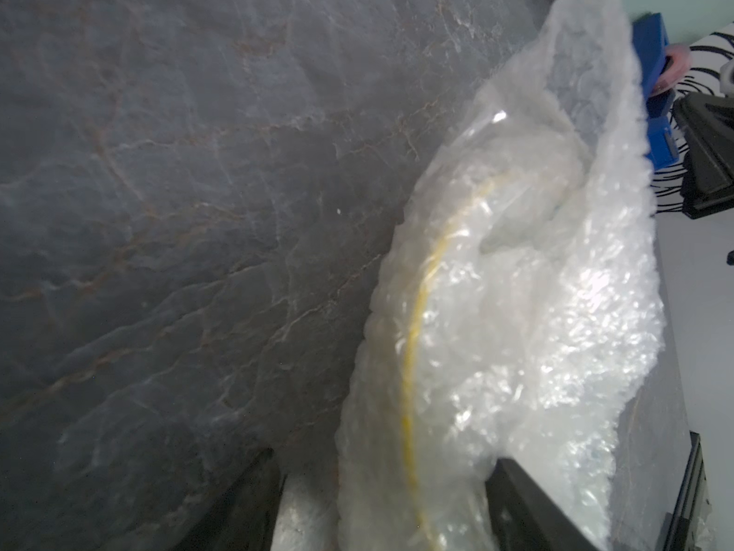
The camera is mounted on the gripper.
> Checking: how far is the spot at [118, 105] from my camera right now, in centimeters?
about 8.5 centimeters
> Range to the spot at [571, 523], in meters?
about 0.062 meters
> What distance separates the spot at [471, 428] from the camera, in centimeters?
about 7.4 centimeters
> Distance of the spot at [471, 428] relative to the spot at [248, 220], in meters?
about 0.086 meters
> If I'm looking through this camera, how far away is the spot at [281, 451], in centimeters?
about 10.1 centimeters
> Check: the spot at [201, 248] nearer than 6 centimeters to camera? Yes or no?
no
